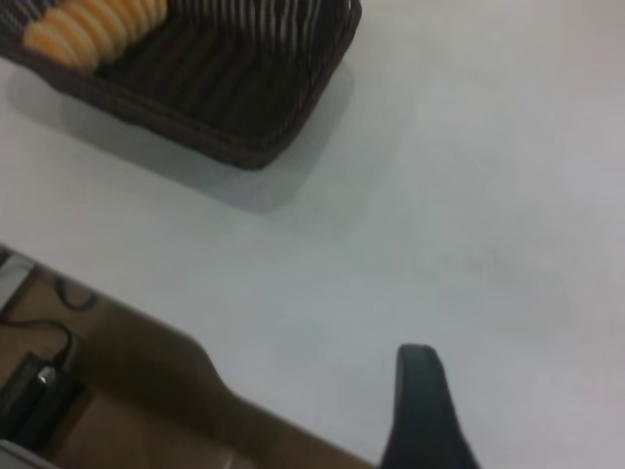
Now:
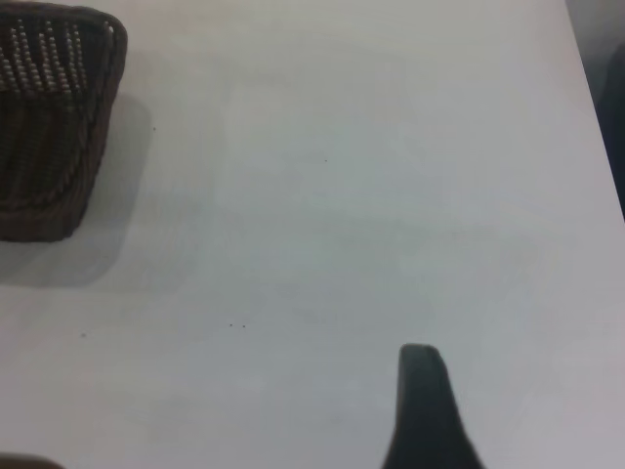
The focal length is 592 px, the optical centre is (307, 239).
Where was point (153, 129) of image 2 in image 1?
[353, 96]
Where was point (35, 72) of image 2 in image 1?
[273, 23]
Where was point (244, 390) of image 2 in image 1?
[362, 346]
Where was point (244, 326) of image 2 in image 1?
[378, 294]
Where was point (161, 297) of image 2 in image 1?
[318, 245]
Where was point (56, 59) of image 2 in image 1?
[294, 15]
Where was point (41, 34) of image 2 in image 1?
out of view
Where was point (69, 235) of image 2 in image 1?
[260, 170]
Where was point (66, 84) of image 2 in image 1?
[295, 39]
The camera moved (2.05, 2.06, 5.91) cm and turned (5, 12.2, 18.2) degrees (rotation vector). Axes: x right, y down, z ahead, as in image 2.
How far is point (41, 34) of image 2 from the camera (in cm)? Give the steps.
Match in image 1: out of view, so can't triangulate
Depth by eye ≈ 48.4 cm
